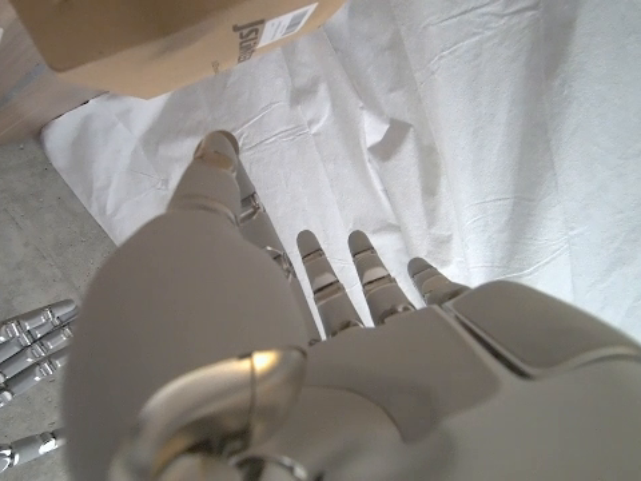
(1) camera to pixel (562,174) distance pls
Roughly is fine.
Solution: Approximately 46cm
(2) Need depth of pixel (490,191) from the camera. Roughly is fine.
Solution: Approximately 50cm
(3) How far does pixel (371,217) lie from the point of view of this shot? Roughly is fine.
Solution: Approximately 61cm
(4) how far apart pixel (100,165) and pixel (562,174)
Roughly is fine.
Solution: Approximately 86cm
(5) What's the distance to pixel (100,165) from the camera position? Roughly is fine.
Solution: Approximately 63cm
